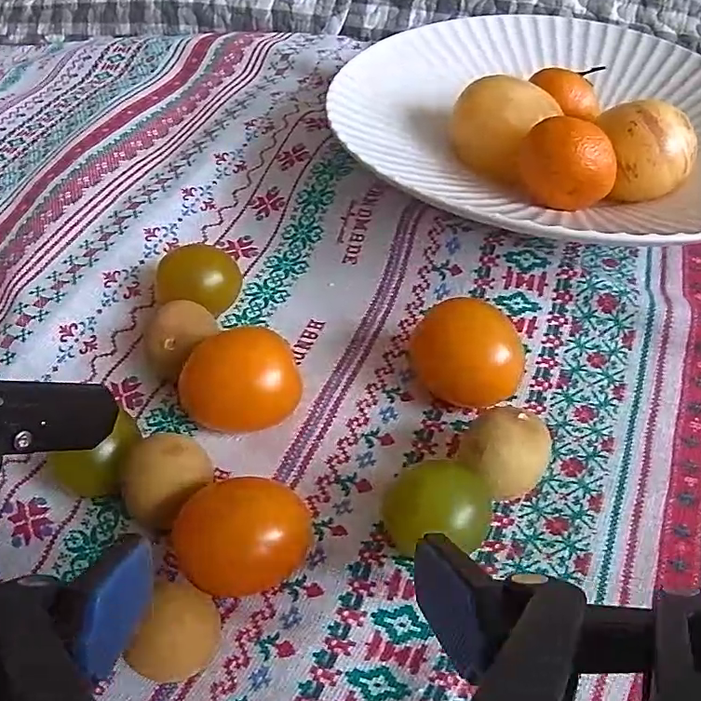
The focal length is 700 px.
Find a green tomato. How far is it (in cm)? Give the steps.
Position in the image: (435, 496)
Edge pixels: (382, 509), (490, 505)
Span in the image = sqrt((490 - 382)^2 + (509 - 505)^2) = 108 px
True span ≈ 2.8 cm
Distance from the camera = focal length * true span / span in the image = 700 * 2.8 / 108 = 18.1 cm
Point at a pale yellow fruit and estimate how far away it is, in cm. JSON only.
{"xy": [652, 135], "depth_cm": 22.8}
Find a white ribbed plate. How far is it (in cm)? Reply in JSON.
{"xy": [393, 97], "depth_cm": 30.4}
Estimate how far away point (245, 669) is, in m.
0.167
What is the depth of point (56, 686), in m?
0.066
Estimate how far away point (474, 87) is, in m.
0.267
